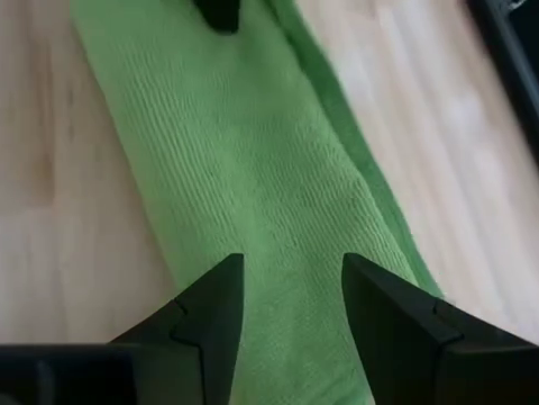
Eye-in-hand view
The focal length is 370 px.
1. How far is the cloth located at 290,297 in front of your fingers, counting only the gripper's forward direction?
Close to 1.9 centimeters.
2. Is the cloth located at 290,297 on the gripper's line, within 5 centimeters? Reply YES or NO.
YES
